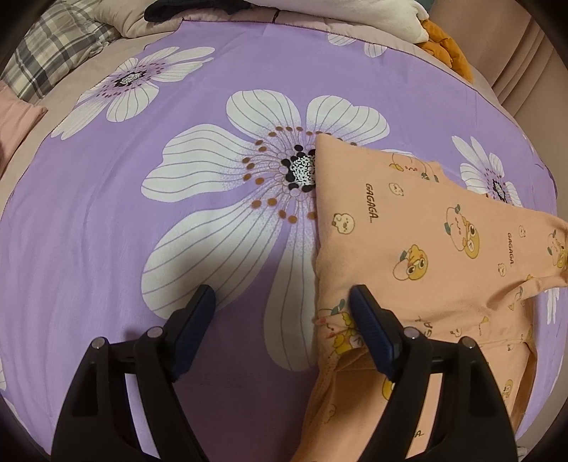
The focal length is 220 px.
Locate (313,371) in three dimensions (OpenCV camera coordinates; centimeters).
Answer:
(1.5, 7.3, 9.8)

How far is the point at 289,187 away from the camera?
14.3 cm

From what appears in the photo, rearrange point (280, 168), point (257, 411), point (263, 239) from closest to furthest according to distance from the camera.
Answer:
point (257, 411), point (263, 239), point (280, 168)

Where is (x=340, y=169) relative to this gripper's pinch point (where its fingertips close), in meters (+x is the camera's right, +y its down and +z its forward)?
(0.037, -0.077, 0.006)

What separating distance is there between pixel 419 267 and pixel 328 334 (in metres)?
0.073

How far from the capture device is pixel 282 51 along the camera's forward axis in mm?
256

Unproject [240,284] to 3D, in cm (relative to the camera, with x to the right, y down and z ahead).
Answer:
(-2.4, 2.7, 11.2)

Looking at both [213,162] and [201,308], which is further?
[213,162]

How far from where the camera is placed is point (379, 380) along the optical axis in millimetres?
91

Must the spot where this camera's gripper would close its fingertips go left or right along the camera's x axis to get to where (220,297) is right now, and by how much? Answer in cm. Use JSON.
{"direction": "left", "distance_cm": 3.3}

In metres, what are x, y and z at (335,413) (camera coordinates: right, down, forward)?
(0.027, 0.095, 0.083)

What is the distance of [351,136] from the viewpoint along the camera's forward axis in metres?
0.181

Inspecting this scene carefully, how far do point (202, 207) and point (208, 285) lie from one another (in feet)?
0.164

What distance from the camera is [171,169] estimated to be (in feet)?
0.443

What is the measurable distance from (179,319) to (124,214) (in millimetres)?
87

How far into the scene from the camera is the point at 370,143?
18.2 cm

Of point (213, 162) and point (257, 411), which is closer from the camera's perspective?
point (257, 411)

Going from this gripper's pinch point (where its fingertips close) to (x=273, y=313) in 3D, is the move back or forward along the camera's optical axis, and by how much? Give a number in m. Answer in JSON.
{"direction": "back", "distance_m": 0.022}

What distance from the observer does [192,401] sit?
0.080m

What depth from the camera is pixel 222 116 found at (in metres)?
0.166

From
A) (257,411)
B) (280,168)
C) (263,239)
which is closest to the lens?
(257,411)

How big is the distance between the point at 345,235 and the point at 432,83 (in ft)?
1.430

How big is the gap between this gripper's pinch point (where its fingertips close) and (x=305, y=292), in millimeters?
19

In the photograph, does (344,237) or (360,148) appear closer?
(344,237)

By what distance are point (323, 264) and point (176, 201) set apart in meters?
0.098

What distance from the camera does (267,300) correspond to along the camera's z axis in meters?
0.111

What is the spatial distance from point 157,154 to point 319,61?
278 millimetres
